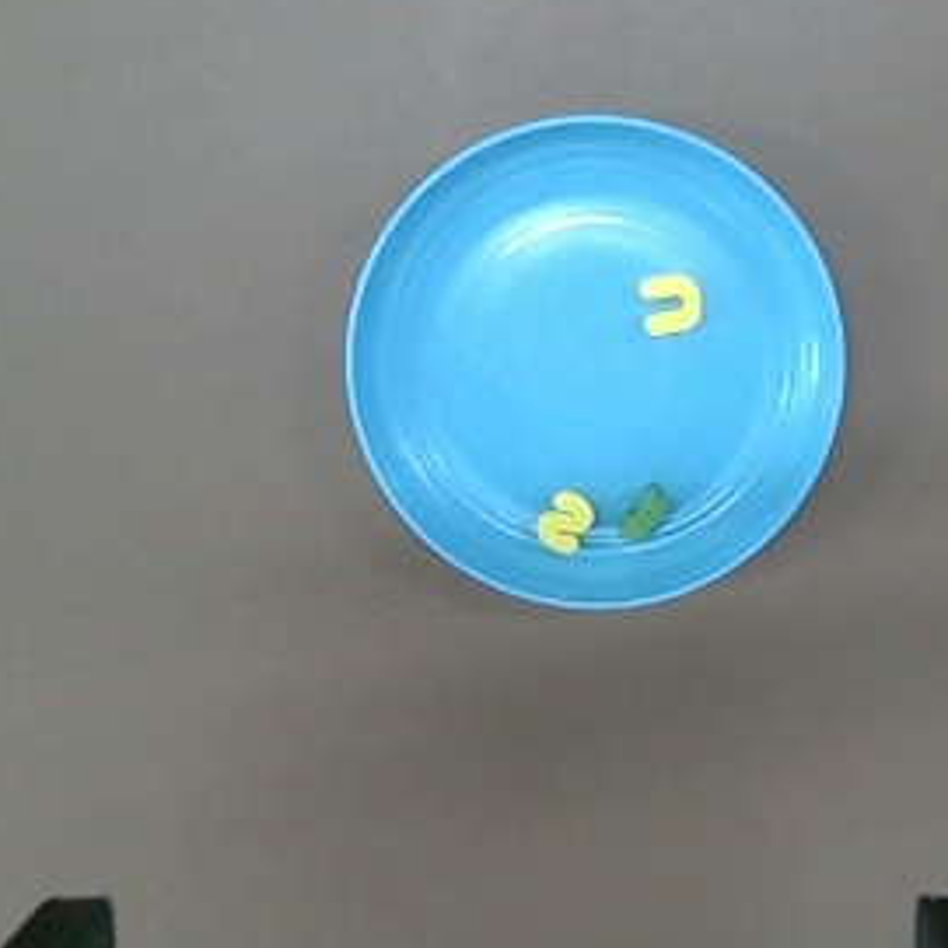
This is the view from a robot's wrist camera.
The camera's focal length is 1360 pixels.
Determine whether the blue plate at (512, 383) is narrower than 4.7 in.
No
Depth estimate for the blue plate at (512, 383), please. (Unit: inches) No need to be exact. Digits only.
22
